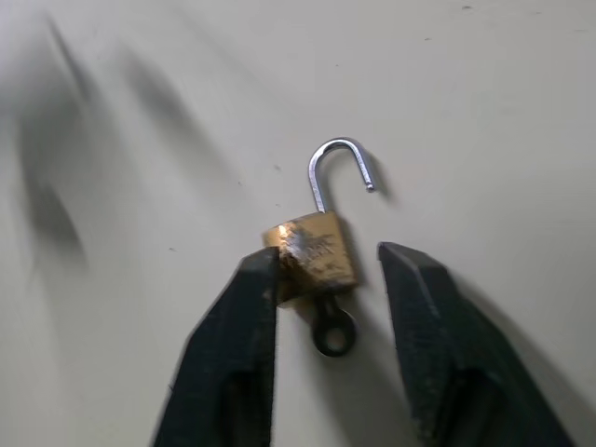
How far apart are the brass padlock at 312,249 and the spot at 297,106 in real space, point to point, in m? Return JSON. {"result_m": 0.063}
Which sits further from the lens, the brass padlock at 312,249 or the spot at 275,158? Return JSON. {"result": "spot at 275,158"}
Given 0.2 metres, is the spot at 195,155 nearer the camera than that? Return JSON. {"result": true}
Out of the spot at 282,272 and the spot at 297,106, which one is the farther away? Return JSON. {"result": "spot at 297,106"}
